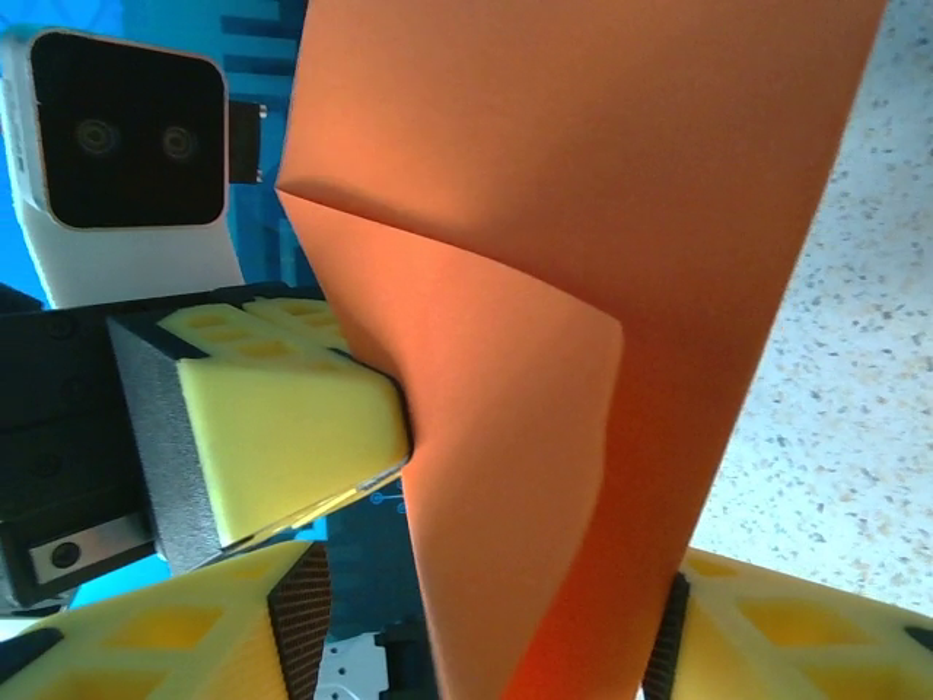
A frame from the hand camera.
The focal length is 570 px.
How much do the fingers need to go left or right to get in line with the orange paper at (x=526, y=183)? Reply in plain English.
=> Best guess: 0.7cm to the right.
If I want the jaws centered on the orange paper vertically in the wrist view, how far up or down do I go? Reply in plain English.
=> It's 5.9cm up.
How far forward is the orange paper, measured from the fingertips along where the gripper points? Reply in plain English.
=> 1.3cm.
